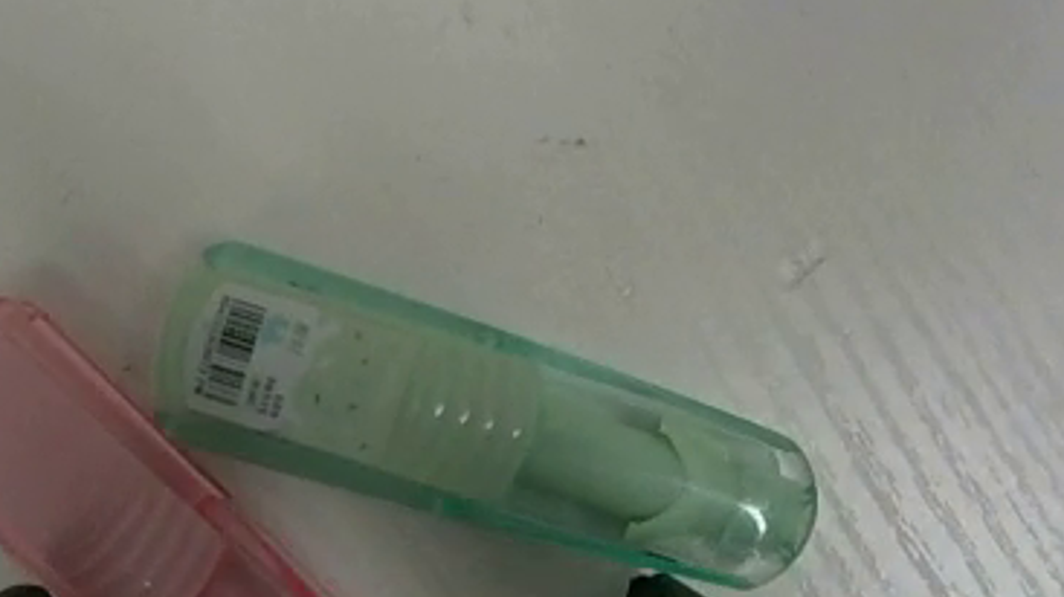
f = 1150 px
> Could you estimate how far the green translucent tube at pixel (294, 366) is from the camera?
146 mm
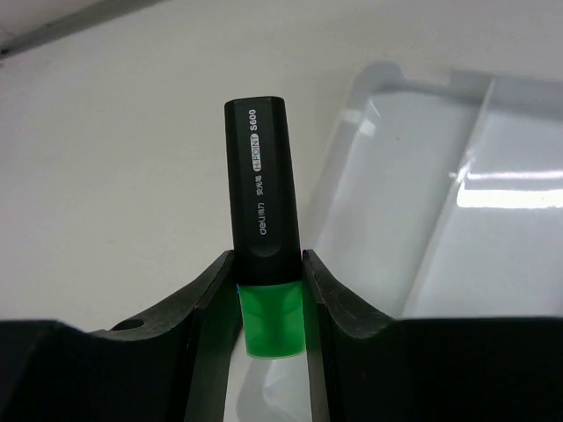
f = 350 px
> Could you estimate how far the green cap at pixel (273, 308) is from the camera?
129 mm
